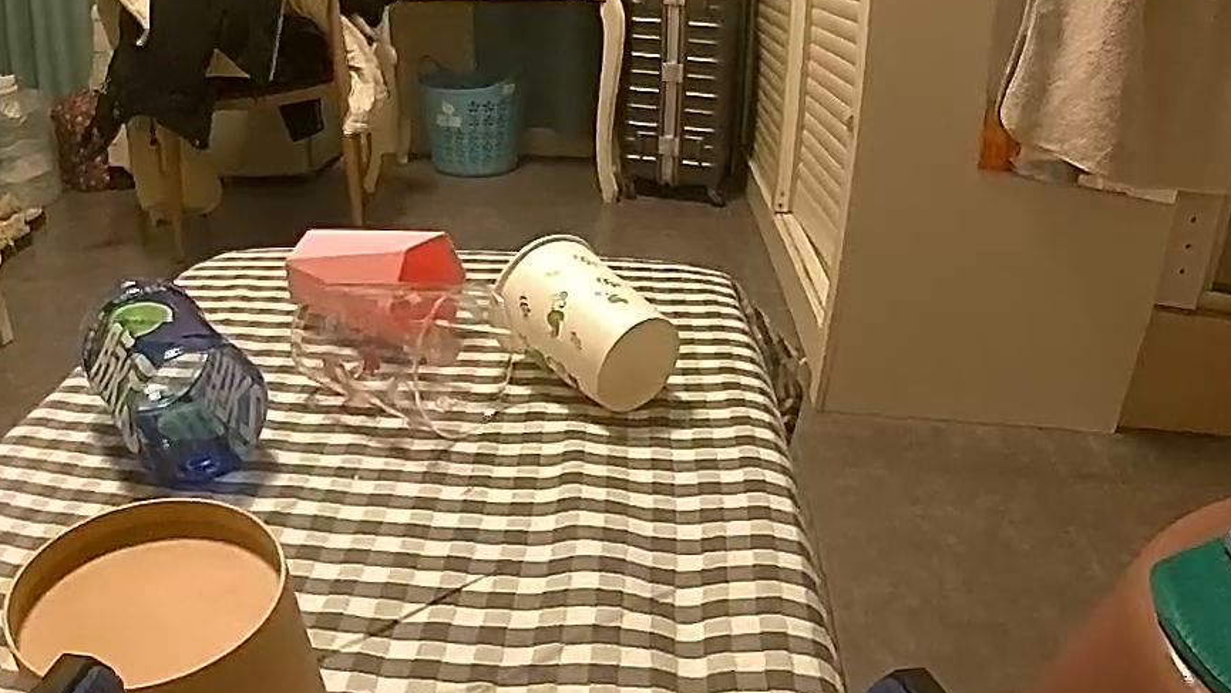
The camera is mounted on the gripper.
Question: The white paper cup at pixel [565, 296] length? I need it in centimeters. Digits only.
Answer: 10.1

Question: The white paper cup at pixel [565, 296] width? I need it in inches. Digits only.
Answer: 2.2

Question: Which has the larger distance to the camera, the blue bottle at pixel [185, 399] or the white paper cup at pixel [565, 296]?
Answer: white paper cup

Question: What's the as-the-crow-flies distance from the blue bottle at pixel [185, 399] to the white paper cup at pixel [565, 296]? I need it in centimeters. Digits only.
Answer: 18.9

